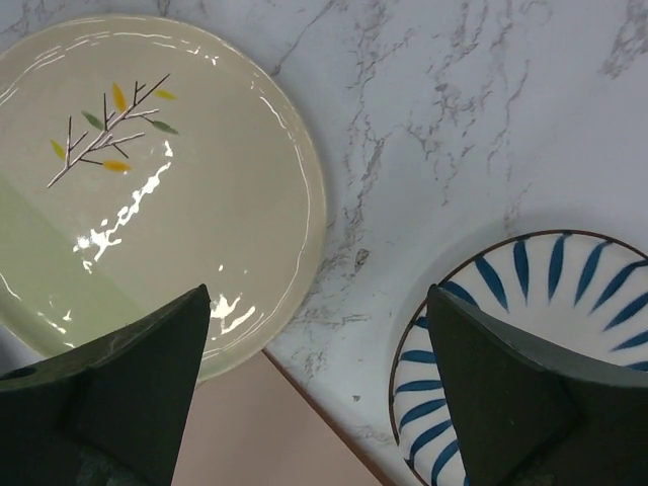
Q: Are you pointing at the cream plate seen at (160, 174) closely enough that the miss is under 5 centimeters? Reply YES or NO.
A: NO.
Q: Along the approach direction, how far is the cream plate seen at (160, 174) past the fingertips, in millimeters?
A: About 100 millimeters.
